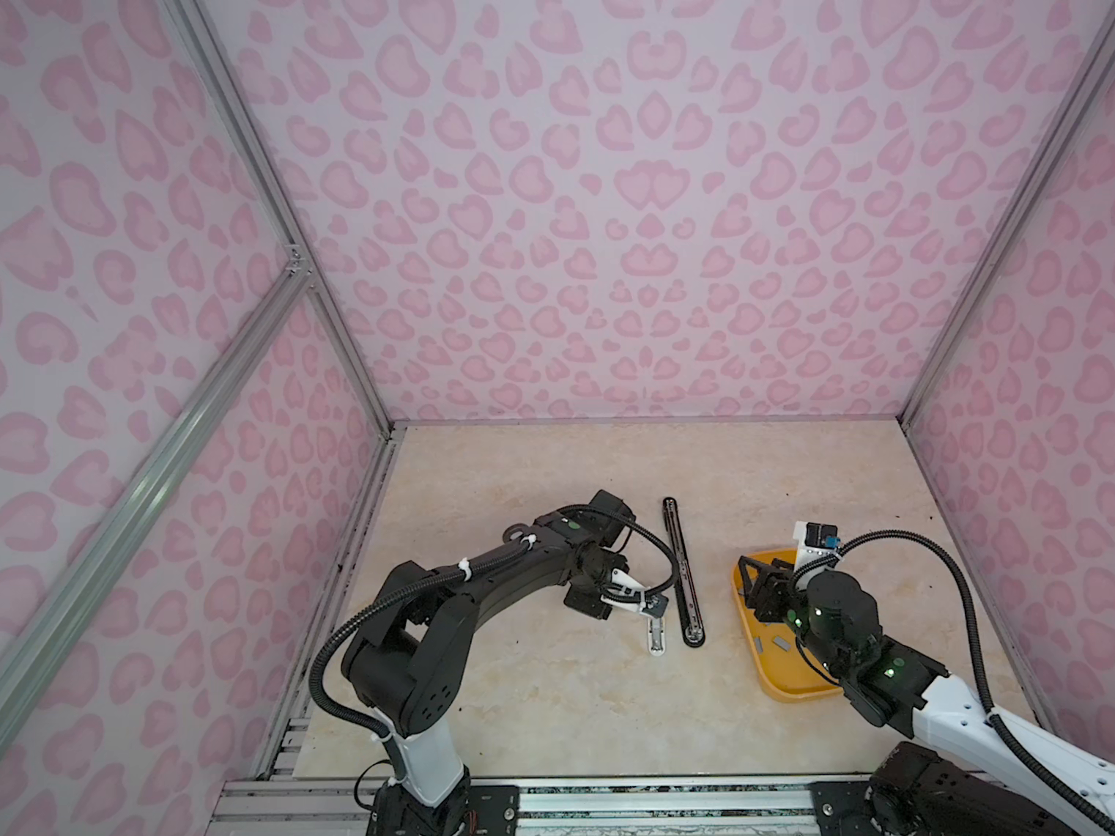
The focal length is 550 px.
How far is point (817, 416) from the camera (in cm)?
126.7
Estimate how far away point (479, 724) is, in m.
0.83
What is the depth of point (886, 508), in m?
1.09
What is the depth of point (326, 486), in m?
1.06
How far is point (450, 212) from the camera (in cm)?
91.4
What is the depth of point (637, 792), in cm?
77.9
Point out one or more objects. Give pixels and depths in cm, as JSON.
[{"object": "aluminium frame bar", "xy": [291, 276], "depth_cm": 91.1}]
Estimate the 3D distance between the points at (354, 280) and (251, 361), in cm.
29.0
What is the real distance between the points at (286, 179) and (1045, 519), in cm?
133.7
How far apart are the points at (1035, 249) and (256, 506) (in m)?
1.31
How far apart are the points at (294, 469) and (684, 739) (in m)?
0.79
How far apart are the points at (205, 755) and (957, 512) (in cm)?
134.1
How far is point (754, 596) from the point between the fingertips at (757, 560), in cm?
9.2
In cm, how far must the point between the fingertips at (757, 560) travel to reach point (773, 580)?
11.0
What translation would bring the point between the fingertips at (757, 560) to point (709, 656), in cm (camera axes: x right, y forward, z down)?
-5.6, 8.9, 17.1
